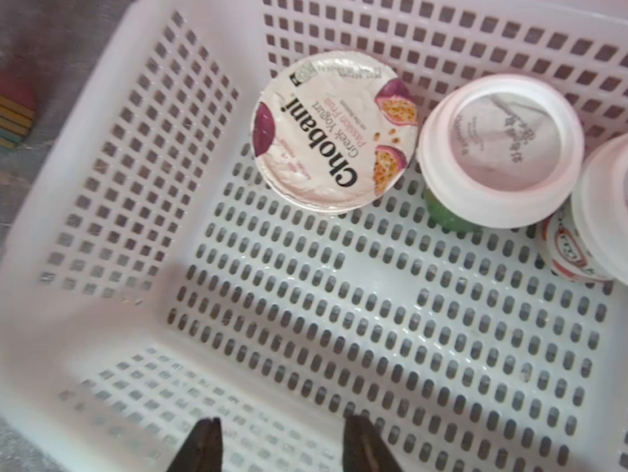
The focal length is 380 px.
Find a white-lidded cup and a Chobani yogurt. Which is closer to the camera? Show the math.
White-lidded cup: pixel (499, 152), depth ≈ 18.7 cm
Chobani yogurt: pixel (334, 135), depth ≈ 22.2 cm
Depths: 18.7 < 22.2
Closer to the camera: white-lidded cup
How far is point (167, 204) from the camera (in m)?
0.26
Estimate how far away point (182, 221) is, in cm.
27.3
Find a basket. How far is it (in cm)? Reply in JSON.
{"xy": [601, 427], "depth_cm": 21.0}
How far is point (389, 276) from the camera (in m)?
0.25
